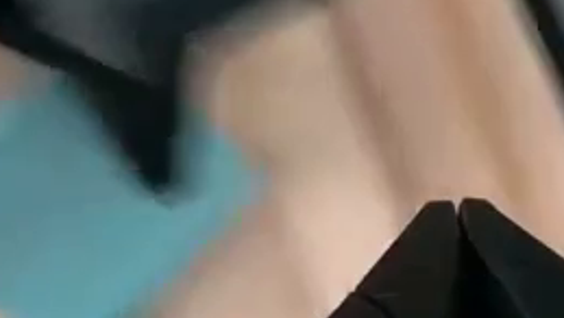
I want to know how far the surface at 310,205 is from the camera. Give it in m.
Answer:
0.232 m
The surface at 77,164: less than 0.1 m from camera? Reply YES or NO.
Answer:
NO
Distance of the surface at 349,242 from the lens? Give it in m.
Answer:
0.231 m
